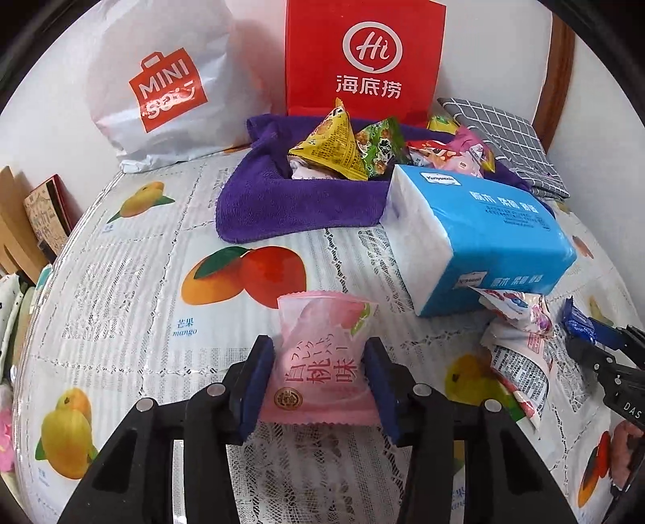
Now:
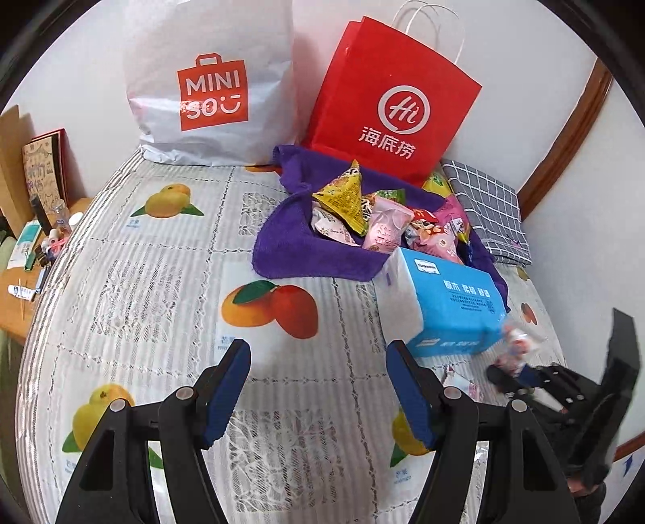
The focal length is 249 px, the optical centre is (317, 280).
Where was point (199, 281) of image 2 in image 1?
[162, 264]
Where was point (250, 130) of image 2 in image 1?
[212, 110]
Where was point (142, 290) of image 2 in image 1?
[107, 286]
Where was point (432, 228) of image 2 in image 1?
[446, 153]
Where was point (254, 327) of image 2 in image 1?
[217, 303]
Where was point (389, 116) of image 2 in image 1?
[359, 57]
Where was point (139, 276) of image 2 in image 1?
[106, 274]
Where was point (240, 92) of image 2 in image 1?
[191, 78]
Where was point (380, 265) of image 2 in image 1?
[383, 198]
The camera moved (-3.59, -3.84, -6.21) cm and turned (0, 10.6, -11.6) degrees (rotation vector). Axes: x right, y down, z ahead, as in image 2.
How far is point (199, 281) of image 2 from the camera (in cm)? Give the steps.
In image 1: (162, 264)
Lens distortion: too large to triangulate
Depth by eye ~ 19.5 cm
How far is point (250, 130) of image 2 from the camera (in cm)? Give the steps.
In image 1: (212, 110)
Lens distortion: too large to triangulate
Depth by eye ~ 26.8 cm
